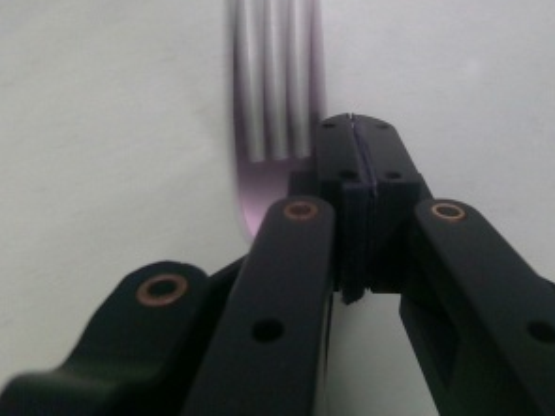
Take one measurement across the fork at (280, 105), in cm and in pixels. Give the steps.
Real size ≈ 2.3 cm
Opposite edges: (234, 108), (324, 104)
Apparent size = √((324 - 234)² + (108 - 104)²) = 90 px
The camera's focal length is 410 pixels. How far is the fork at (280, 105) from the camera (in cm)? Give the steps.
Depth = focal length · real size / apparent size = 410 · 2.3 / 90 = 10.5 cm
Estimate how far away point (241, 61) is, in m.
0.105
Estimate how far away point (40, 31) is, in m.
0.097
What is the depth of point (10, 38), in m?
0.095
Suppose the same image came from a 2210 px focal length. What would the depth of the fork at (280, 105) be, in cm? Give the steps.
Depth = focal length · real size / apparent size = 2210 · 2.3 / 90 = 56.5 cm
